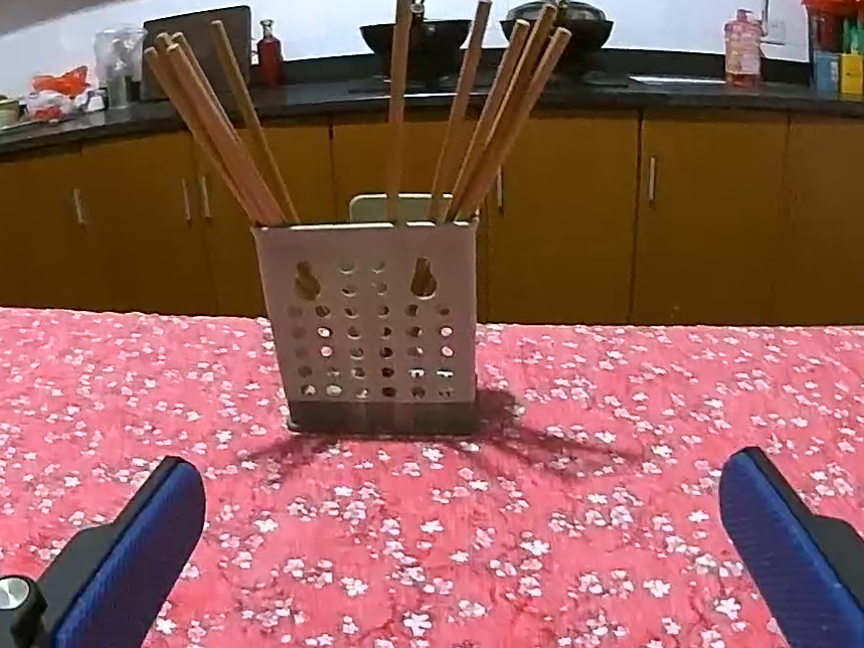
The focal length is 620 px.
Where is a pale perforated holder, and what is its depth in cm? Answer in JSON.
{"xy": [372, 309], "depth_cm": 36.4}
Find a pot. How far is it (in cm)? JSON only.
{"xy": [590, 27], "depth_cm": 154.9}
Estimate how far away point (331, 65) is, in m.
1.92
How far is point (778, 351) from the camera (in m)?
0.48
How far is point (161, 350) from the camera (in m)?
0.50
